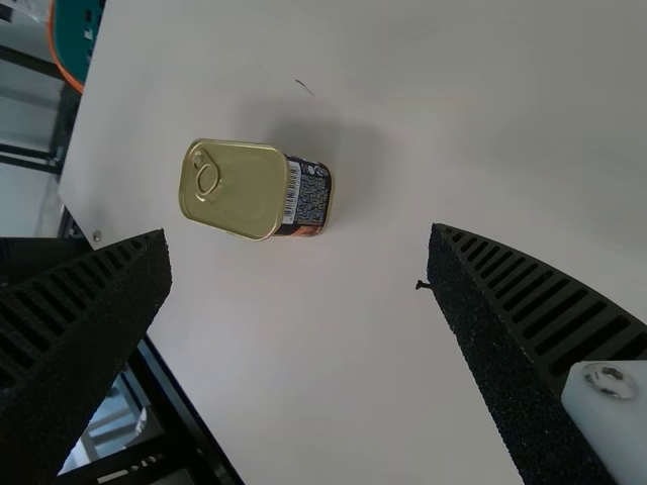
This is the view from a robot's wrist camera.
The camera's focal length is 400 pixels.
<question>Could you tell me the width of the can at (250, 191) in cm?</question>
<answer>About 5.6 centimeters</answer>
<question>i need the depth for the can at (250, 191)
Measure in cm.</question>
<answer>About 24.2 centimeters</answer>
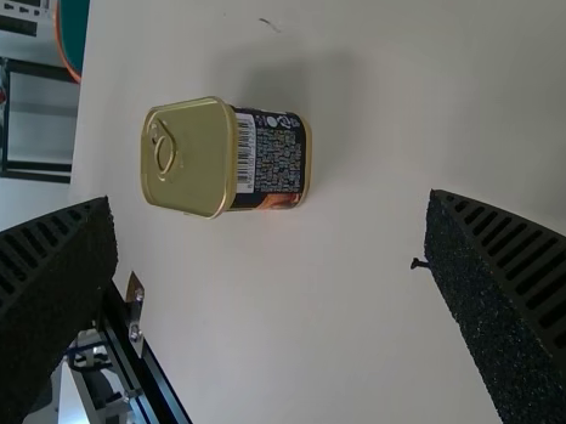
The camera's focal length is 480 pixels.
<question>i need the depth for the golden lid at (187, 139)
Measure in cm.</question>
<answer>About 24.7 centimeters</answer>
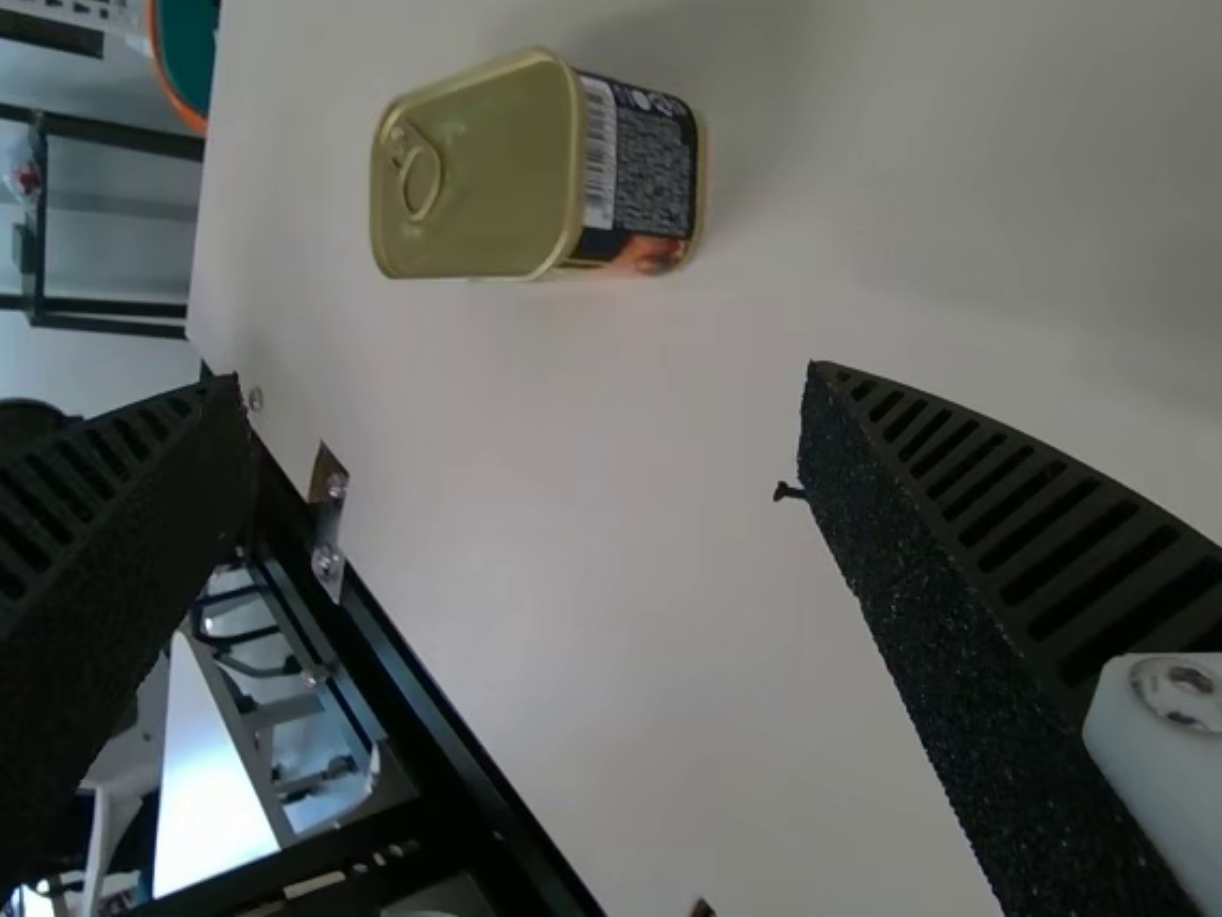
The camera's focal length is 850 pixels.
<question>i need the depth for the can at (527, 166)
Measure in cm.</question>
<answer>About 21.5 centimeters</answer>
